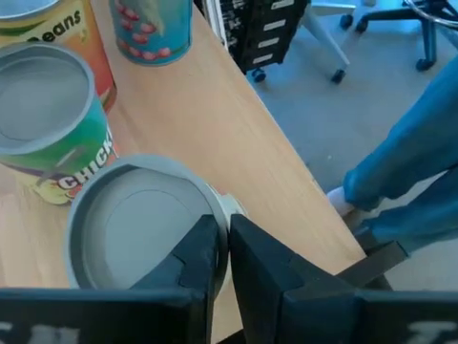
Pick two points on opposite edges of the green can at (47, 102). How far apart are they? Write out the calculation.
True span ≈ 6.3 cm
Endpoints: (1, 163), (81, 58)
Apparent span = √((81 - 1)² + (163 - 58)²) = 132 px
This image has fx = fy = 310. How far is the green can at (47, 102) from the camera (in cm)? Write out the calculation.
Depth = focal length × true span / apparent span = 310 × 6.3 / 132 = 14.8 cm
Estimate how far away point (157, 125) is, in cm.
24.0
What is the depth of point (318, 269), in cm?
6.7
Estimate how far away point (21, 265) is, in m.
0.333
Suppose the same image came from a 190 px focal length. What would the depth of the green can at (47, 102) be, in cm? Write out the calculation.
Depth = focal length × true span / apparent span = 190 × 6.3 / 132 = 9.1 cm
